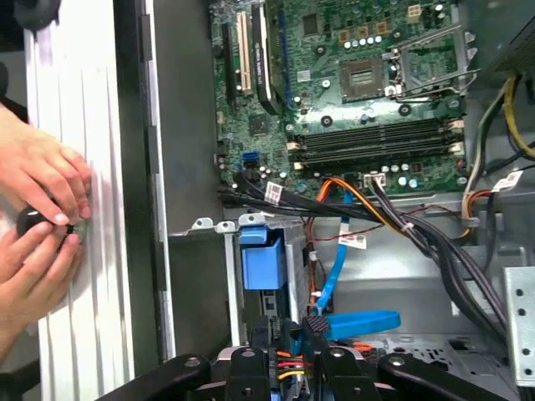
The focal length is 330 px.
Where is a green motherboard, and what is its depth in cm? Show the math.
Location: (328, 92)
Opposite edges: (216, 99), (461, 95)
Size in pixels = √((461 - 216)² + (99 - 95)²) = 245 px
Real size ≈ 24.6 cm
Depth = focal length · real size / size in pixels = 330 · 24.6 / 245 = 33.1 cm
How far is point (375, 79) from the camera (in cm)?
32.4
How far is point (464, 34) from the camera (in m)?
0.28
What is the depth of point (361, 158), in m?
0.30
